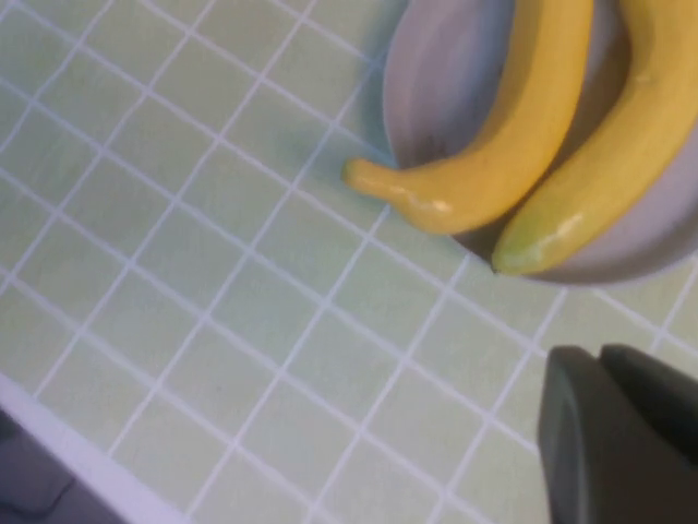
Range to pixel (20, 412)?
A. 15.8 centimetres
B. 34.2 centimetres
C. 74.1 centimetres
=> B
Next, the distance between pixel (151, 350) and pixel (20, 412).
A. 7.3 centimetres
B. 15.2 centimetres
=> A
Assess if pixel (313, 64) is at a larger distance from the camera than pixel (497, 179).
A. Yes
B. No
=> A
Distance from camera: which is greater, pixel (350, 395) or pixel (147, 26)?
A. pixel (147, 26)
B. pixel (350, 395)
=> A
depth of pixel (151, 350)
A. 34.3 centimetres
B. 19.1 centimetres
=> A
